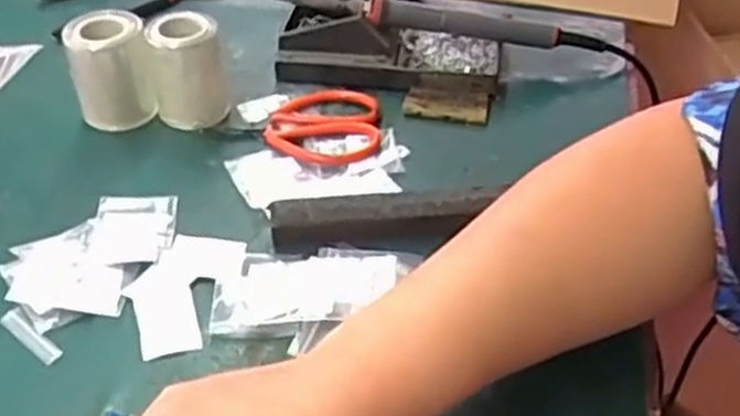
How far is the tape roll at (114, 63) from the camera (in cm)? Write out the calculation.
Edges: (96, 10), (128, 131)
Real span ≈ 8.5 cm
Apparent span = √((128 − 96)² + (131 − 10)²) = 125 px
Focal length ≈ 850 px
Distance from the camera = focal length × real span ÷ apparent span = 850 × 8.5 ÷ 125 = 57.8 cm
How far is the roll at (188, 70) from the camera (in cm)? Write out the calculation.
Edges: (180, 10), (198, 130)
Real span ≈ 8.2 cm
Apparent span = √((198 − 180)² + (130 − 10)²) = 121 px
Distance from the camera = focal length × real span ÷ apparent span = 850 × 8.2 ÷ 121 = 57.6 cm
